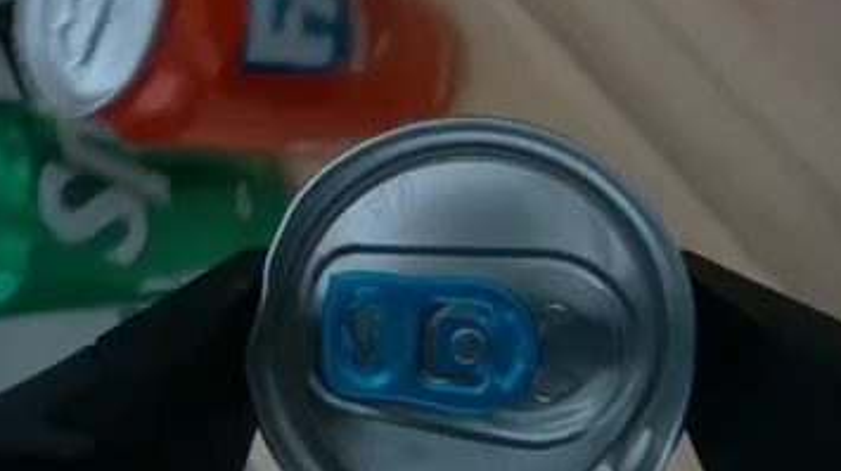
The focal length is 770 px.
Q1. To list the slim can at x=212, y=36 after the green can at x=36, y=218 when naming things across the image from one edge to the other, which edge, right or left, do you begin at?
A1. left

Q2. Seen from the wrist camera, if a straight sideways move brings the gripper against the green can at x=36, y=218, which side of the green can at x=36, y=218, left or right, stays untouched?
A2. left

